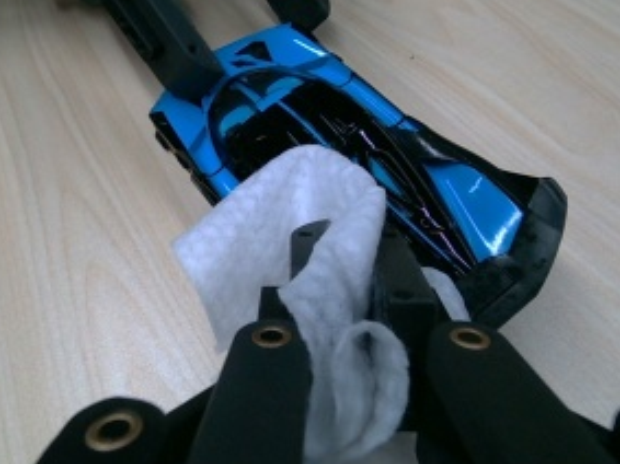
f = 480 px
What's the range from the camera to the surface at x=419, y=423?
About 7.2 cm
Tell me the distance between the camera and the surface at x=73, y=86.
About 21.5 cm
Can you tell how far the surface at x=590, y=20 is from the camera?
About 20.0 cm
